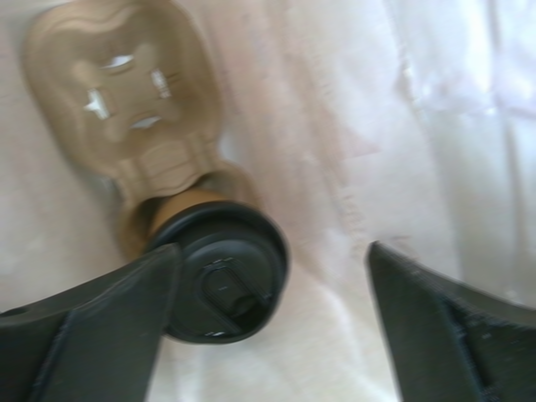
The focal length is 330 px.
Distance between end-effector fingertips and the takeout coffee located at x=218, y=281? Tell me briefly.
The distance from the fingertips to the takeout coffee located at x=218, y=281 is 0.042 metres.
